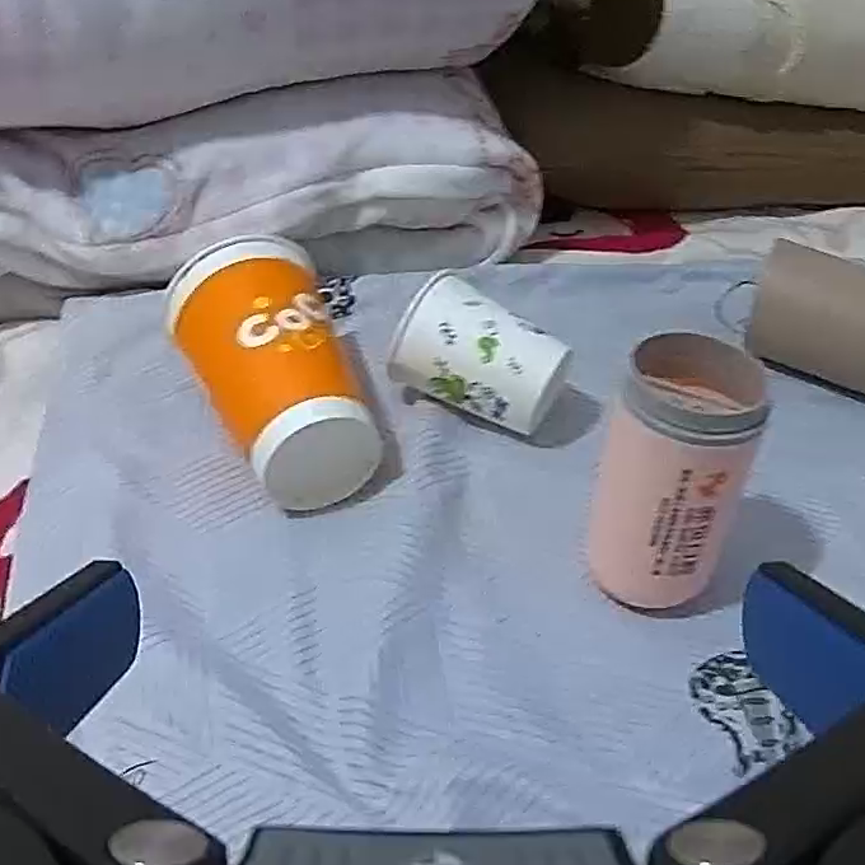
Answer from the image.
Query: Which way should the camera pan to push the pink cup located at x=683, y=433 out of the frame as quickly as possible: left or right?
Result: left
Query: Which of the image's two halves, right or left, should you print if you want the orange cup located at x=244, y=313 in the print?
Result: left
Query: Which thirds line would the pink cup located at x=683, y=433 have to cross the centre of the frame to reach: left or right?
Result: left
